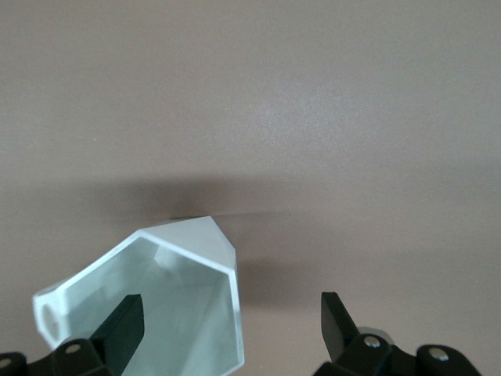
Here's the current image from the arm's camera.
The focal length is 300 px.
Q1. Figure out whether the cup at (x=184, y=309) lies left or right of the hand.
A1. left

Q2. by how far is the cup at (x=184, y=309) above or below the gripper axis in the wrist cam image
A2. down: 1.0 inches

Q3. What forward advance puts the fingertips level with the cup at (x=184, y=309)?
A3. 1.5 inches

